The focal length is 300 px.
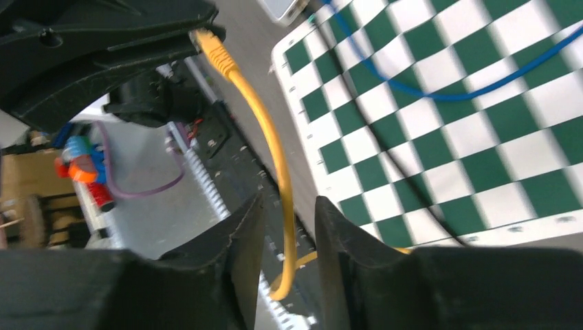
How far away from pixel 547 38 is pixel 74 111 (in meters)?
0.374

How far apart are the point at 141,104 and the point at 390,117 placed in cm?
33.1

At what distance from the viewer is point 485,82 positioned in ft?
0.939

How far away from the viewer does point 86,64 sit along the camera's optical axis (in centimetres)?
16.8

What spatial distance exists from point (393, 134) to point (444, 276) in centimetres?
32.5

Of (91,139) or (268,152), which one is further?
(91,139)

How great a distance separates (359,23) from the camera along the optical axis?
14.05 inches

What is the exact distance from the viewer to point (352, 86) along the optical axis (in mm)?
366

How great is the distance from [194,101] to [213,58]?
361 millimetres

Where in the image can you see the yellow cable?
(275, 154)

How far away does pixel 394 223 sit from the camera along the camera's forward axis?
1.122ft

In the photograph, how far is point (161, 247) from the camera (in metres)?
0.623

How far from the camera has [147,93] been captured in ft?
1.373

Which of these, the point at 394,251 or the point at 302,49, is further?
the point at 302,49

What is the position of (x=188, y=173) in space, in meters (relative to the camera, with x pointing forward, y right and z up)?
(0.560, -0.197, -0.014)

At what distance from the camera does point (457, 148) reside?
0.302 m

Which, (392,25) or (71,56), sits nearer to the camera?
(71,56)

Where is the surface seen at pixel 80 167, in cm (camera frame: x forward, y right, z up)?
(68.0, -49.3, -0.3)
